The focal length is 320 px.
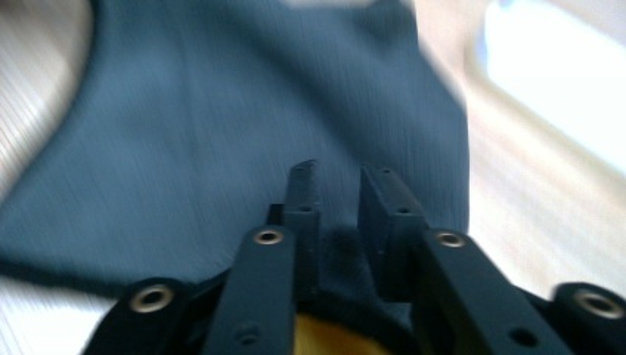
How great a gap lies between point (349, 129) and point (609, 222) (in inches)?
6.00

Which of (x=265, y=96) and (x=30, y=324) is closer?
(x=30, y=324)

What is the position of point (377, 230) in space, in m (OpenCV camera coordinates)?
(0.017, 0.013, 0.082)

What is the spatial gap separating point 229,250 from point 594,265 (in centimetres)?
17.6

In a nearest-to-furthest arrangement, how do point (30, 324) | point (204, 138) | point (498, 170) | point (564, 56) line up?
point (30, 324), point (204, 138), point (498, 170), point (564, 56)

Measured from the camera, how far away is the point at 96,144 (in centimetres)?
14.9

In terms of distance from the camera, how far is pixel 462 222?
14.6 cm

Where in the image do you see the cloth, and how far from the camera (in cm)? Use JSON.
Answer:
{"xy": [222, 111], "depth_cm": 16.0}

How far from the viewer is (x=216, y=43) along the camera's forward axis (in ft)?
0.543

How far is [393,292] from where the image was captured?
79mm

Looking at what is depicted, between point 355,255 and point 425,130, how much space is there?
67 millimetres

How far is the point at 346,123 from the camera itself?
14.8 cm

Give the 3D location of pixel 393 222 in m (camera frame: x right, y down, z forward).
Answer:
(0.019, 0.010, 0.074)

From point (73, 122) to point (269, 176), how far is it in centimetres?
10.4

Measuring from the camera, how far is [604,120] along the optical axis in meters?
0.194

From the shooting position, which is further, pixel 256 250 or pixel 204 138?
pixel 204 138

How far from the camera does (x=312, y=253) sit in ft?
0.253

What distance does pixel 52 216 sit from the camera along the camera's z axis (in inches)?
5.05
